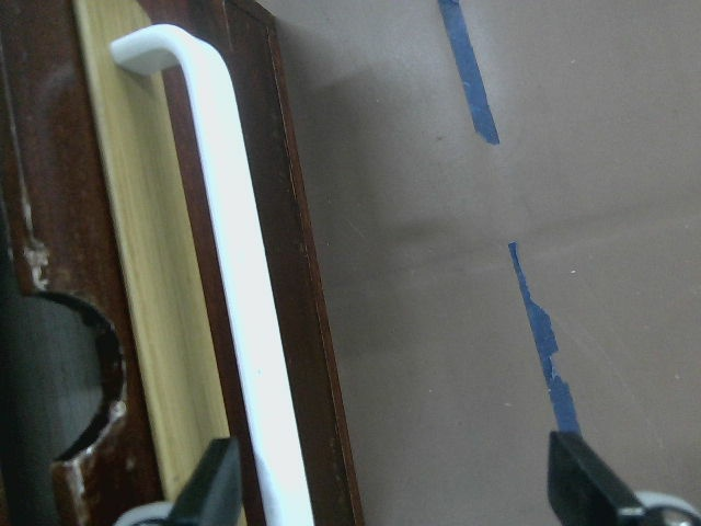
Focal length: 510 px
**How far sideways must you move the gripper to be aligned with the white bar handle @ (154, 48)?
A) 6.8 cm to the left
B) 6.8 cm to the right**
A) 6.8 cm to the left

